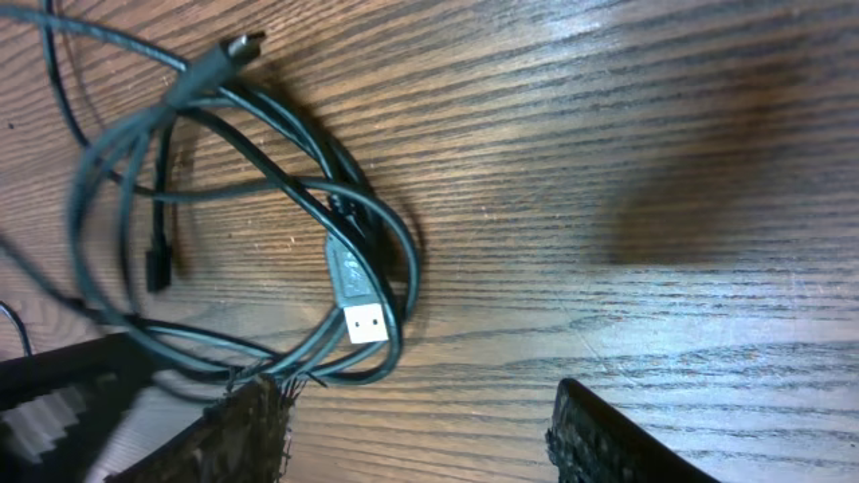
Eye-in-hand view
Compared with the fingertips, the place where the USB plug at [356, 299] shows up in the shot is higher.
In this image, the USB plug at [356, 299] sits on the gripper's left.
